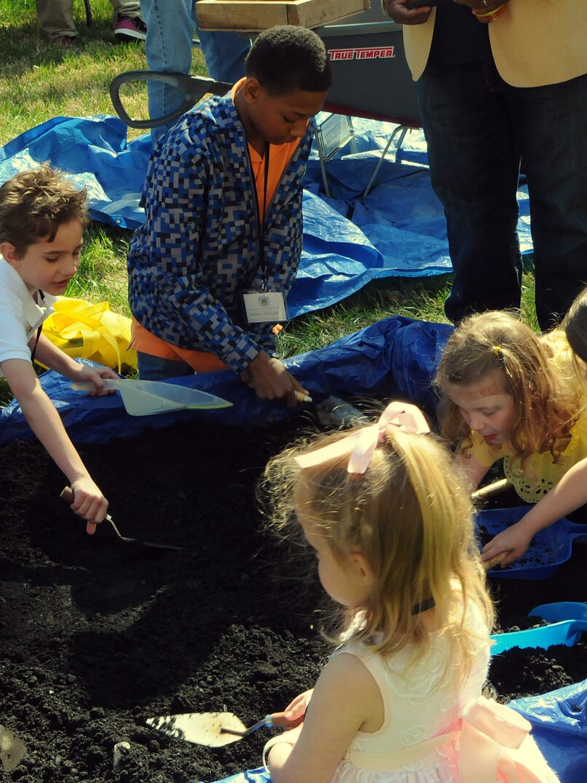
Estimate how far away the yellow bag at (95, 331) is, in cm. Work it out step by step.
Edge pixels: (42, 325), (136, 356)
Real span ≈ 31.4 cm
Span in pixels = √((136 - 42)² + (356 - 325)²) = 99 px
Focal length ≈ 980 px
Depth = focal length · real span / span in pixels = 980 · 31.4 / 99 = 310.8 cm
